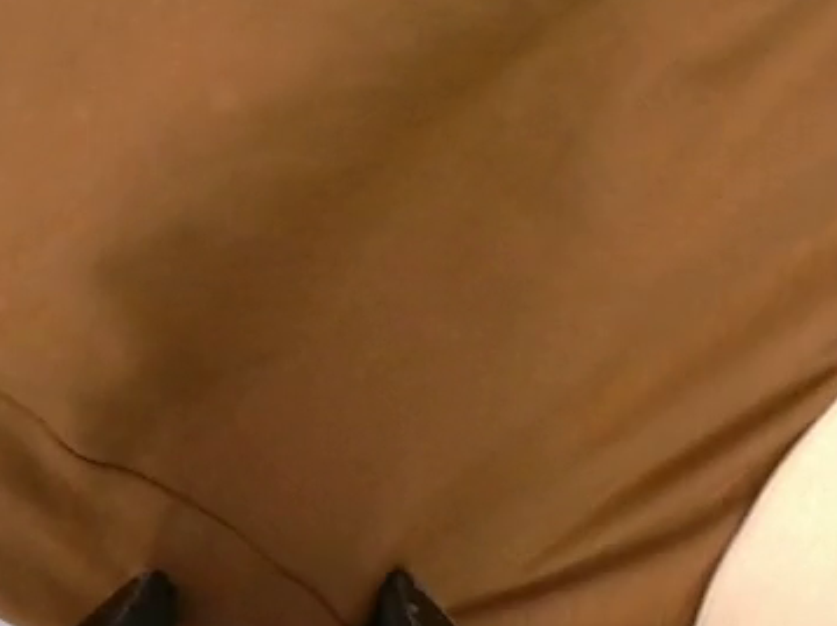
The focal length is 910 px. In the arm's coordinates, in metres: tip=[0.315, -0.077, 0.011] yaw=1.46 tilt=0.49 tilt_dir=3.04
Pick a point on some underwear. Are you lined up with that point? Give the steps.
Underwear: pixel (277, 234)
Going straight down, the gripper lands at: (275, 580)
Gap right in the image ~ 0.001 m
Gap up in the image ~ 0.055 m
Image right, in the arm's axes = (cos(yaw), sin(yaw)) = (cos(1.46), sin(1.46)) = (0.111, 0.994)
Image up, in the arm's axes = (-sin(yaw), cos(yaw)) = (-0.994, 0.111)
Move = gap right * image right + gap up * image up = 0.001 * (0.111, 0.994) + 0.055 * (-0.994, 0.111) = (-0.055, 0.007) m
Target = tip + move = (0.315, -0.077) + (-0.055, 0.007) = (0.260, -0.070) m
Distance to move = sqrt((-0.055)**2 + 0.007**2) = 0.055 m
Lined up (within 0.02 m)? 0.055 >= 0.02, so no
